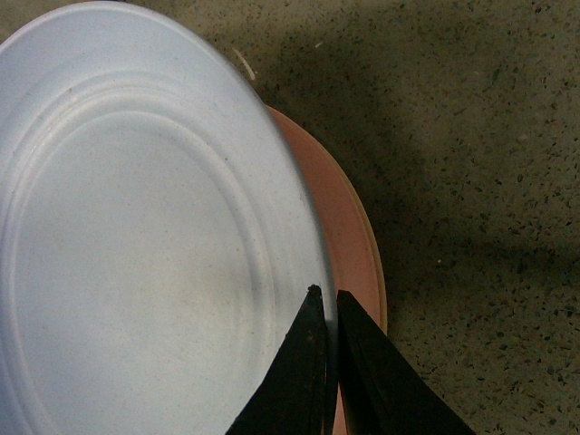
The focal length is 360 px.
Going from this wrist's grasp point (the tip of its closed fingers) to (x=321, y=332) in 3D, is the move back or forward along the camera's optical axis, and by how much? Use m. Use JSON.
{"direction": "back", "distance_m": 0.020}

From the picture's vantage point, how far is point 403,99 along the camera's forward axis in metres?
0.172

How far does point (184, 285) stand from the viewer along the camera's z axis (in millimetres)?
133

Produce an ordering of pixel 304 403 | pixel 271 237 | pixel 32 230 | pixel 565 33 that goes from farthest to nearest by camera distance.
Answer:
pixel 32 230 → pixel 565 33 → pixel 271 237 → pixel 304 403

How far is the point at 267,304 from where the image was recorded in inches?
4.76

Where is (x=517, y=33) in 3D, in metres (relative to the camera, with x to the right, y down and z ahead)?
(0.098, -0.081, 0.154)

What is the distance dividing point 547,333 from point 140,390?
160 mm

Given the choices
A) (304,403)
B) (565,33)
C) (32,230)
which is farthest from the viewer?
(32,230)

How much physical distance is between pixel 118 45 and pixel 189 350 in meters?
0.116

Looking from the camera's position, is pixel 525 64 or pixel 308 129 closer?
pixel 525 64

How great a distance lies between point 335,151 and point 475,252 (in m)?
0.080

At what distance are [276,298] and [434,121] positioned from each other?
0.110 meters

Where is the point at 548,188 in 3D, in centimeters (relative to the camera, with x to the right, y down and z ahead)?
(10.3, -1.3, 14.2)

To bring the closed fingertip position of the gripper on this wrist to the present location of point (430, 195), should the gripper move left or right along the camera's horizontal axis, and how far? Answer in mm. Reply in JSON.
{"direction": "right", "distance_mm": 55}

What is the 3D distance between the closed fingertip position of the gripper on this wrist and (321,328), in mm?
18

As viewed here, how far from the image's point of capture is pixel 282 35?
0.211m

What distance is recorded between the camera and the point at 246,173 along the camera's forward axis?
0.401ft

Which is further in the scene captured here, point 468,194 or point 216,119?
point 468,194

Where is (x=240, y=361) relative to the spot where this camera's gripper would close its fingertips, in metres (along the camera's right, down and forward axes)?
(-0.025, 0.026, 0.024)

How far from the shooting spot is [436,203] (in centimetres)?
15.9

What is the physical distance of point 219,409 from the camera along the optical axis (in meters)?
0.126

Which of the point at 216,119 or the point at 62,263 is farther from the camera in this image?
the point at 62,263

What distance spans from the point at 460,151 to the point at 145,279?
142 millimetres

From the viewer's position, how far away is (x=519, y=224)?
145 millimetres

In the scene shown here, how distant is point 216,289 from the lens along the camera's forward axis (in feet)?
0.422

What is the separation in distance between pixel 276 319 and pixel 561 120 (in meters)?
0.136

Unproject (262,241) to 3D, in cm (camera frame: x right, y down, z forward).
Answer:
(-0.9, 0.7, 12.2)
